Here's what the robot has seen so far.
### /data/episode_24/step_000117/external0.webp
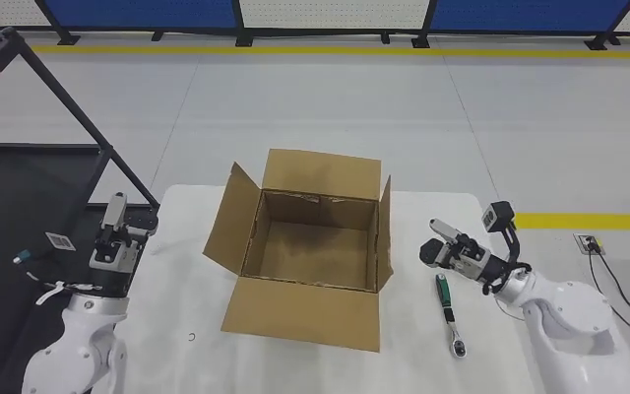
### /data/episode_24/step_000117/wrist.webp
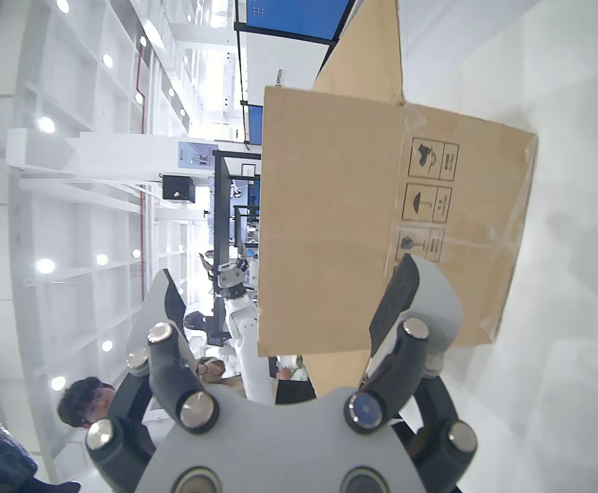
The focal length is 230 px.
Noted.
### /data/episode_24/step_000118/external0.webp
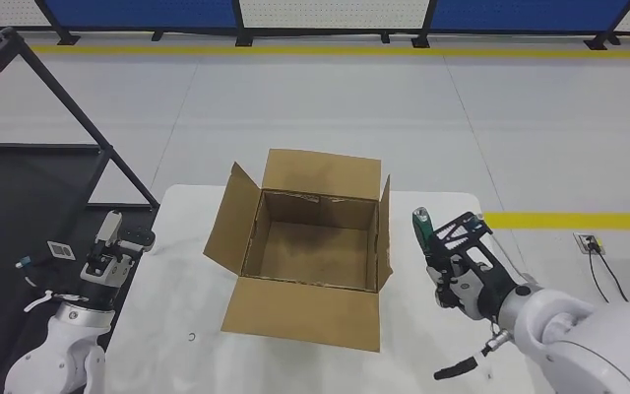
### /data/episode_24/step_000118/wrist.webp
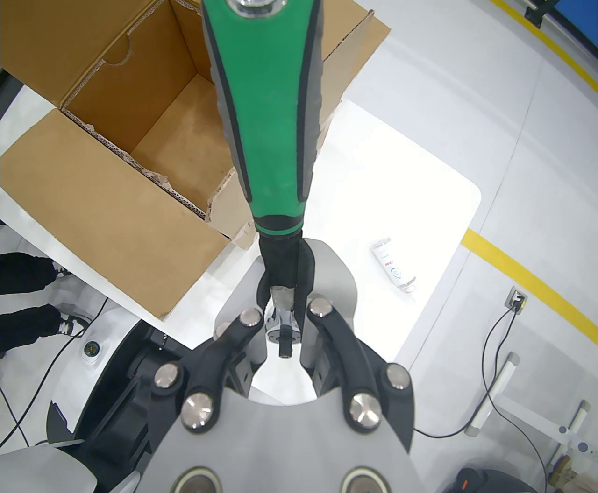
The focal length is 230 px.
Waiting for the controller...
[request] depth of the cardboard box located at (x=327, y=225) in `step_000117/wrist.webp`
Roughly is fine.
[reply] I'd say 0.19 m.
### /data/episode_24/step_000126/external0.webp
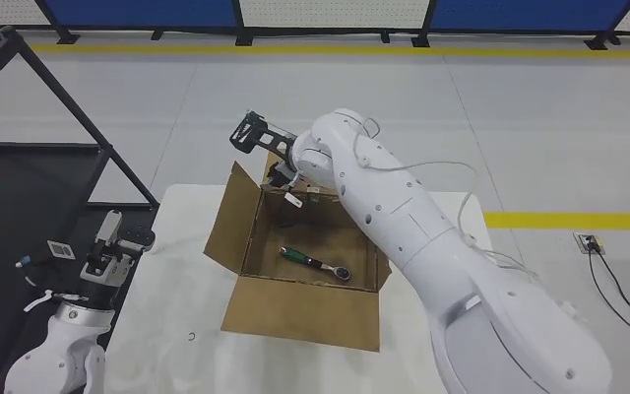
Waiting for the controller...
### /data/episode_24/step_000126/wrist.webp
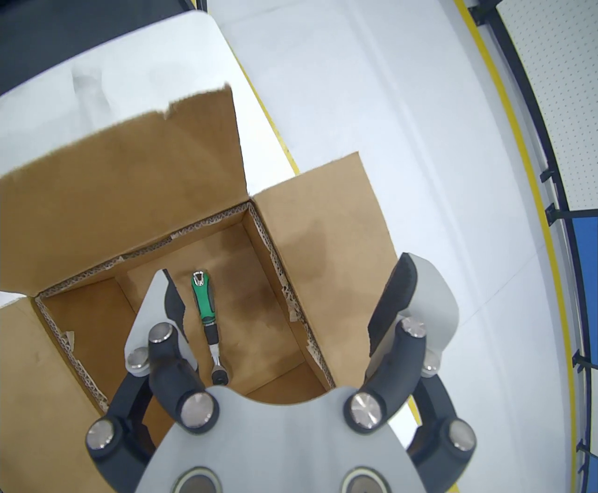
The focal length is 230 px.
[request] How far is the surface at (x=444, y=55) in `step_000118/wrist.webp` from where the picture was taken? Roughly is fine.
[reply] 1.24 m or so.
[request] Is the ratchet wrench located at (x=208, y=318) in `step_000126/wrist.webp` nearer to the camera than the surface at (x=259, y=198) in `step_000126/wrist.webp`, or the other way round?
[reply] The nearer one is the surface at (x=259, y=198) in `step_000126/wrist.webp`.
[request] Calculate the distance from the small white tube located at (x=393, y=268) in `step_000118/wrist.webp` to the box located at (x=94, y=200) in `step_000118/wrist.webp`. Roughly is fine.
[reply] Somewhere around 0.47 m.
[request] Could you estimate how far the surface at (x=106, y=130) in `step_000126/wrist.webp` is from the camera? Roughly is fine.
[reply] Maybe 0.11 m.
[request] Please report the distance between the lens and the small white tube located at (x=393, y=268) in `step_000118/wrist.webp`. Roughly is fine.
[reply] 0.42 m.
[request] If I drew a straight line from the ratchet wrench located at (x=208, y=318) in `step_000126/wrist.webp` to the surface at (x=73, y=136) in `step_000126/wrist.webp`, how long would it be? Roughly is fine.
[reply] Estimated: 0.35 m.
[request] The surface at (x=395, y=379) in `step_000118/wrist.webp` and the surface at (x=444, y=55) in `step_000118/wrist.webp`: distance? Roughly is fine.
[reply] Straight line: 1.91 m.
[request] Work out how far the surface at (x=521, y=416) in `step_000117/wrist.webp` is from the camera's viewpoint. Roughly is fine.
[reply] 0.22 m from the camera.
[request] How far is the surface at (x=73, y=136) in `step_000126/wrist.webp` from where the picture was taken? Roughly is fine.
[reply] The depth is 0.32 m.
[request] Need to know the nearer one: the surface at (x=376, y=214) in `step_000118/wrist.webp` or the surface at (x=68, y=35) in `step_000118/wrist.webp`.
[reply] It looks like the surface at (x=68, y=35) in `step_000118/wrist.webp` is nearer.
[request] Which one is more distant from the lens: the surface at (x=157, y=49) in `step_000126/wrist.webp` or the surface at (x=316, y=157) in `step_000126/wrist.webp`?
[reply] I'd go with the surface at (x=316, y=157) in `step_000126/wrist.webp`.
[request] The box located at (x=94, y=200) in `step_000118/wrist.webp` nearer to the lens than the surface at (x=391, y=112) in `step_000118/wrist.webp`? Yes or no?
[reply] yes
